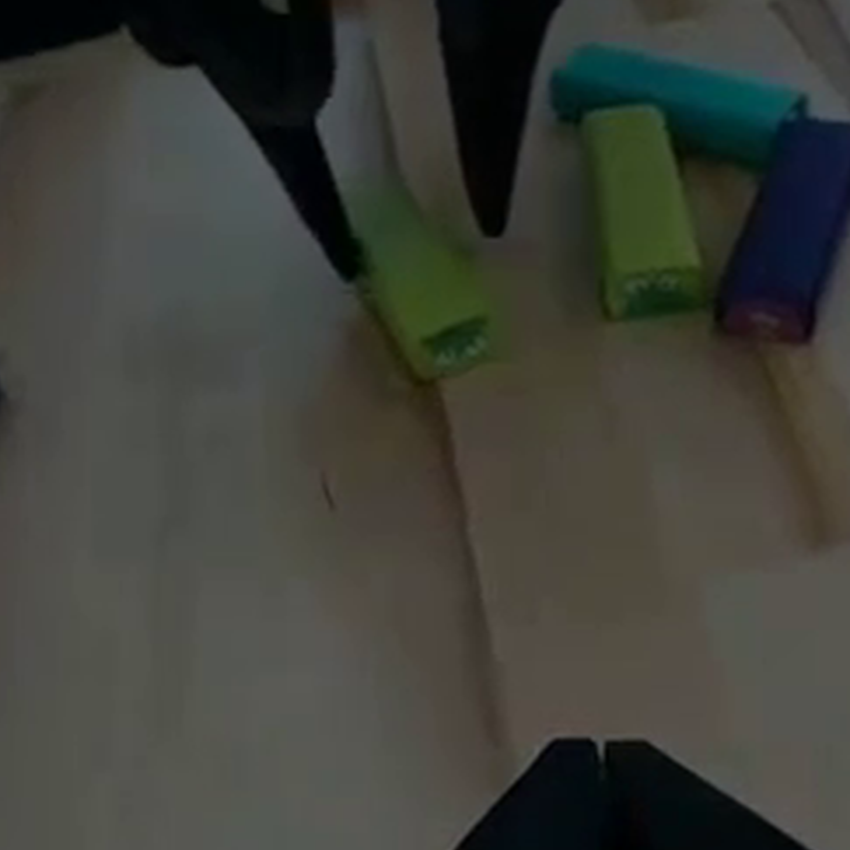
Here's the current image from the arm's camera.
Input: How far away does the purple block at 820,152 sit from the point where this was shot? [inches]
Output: 11.9 inches
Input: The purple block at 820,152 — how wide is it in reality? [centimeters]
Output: 2.4 centimeters
